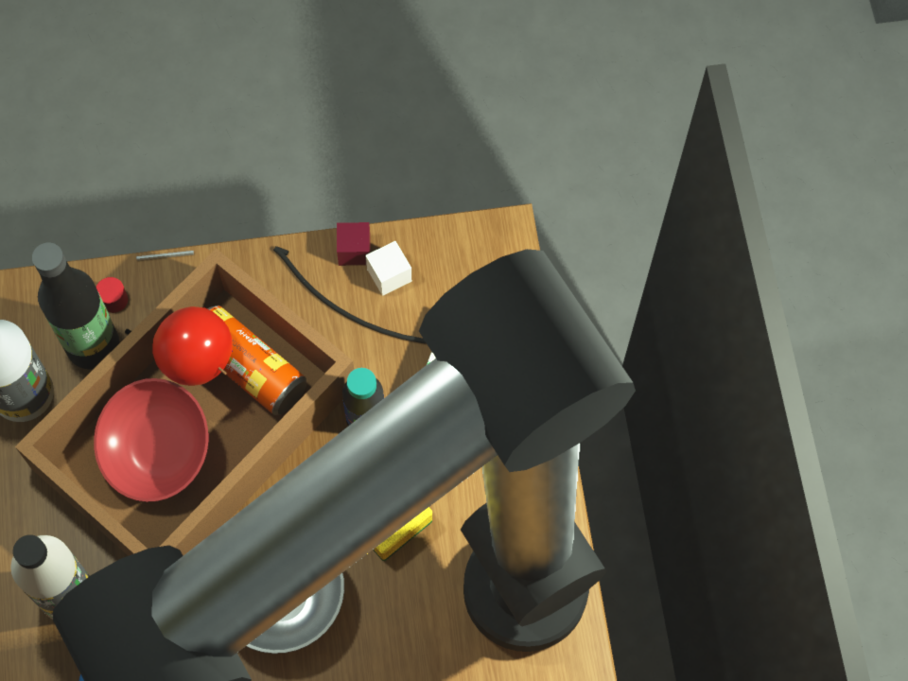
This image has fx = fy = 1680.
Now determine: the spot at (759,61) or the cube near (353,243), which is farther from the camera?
the spot at (759,61)
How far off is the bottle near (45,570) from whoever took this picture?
~161 centimetres
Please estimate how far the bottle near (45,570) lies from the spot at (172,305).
~33 centimetres
